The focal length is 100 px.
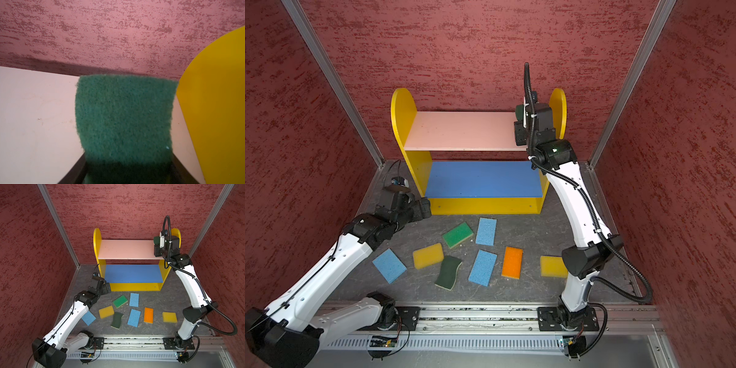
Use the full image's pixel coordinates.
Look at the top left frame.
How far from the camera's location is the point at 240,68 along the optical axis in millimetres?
86

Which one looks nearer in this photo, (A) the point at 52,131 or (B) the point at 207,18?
(A) the point at 52,131

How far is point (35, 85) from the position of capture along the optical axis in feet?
0.589

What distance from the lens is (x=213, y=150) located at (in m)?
0.105

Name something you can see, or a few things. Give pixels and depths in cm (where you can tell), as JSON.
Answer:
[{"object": "yellow side panel", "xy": [227, 95], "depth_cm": 9.5}, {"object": "dark green sponge", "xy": [124, 114]}]

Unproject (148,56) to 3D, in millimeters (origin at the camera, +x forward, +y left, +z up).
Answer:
(333, -86, 107)

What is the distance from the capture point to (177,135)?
0.464 ft

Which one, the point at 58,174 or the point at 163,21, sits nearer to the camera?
the point at 58,174

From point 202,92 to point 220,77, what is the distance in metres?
0.028

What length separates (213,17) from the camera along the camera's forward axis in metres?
0.245

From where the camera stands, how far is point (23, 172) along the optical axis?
0.106 metres

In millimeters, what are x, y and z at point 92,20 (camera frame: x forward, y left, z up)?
(277, 80, 180)

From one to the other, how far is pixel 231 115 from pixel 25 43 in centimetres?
52.5

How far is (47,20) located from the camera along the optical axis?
292mm

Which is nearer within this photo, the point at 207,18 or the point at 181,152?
the point at 181,152

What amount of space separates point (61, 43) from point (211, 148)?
418 millimetres

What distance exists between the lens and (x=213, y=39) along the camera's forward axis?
28.0cm

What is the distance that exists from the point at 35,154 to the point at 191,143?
0.612ft
